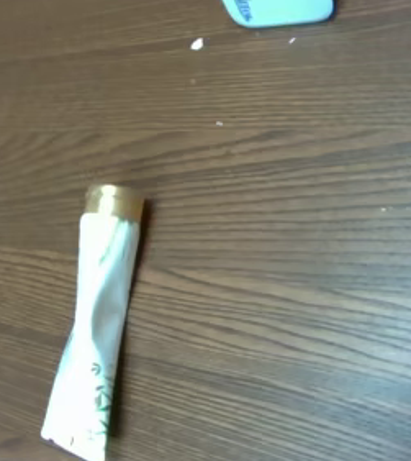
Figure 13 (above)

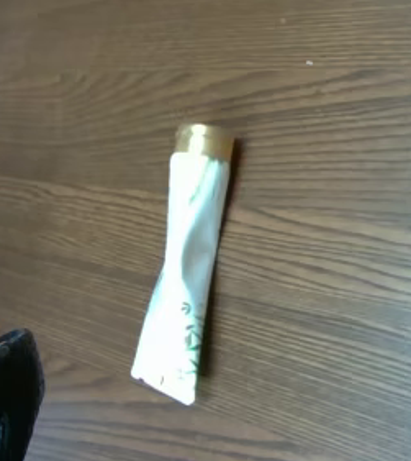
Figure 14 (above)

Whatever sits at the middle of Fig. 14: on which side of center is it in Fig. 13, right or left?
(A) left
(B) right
A
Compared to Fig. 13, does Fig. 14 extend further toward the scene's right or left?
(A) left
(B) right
A
